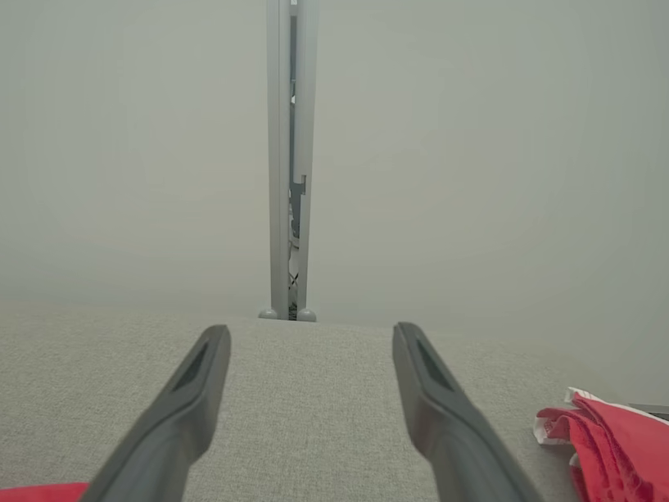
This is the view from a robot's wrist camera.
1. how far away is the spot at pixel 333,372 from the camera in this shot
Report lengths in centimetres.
Roughly 36.1cm.
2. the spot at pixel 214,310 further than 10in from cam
yes
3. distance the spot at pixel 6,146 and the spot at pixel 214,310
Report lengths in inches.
Approximately 18.3in.
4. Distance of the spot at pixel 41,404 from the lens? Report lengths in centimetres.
About 29.0cm from the camera.
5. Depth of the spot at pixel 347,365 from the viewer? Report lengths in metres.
It's about 0.375m away.
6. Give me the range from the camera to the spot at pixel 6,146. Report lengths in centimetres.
Looks like 69.0cm.
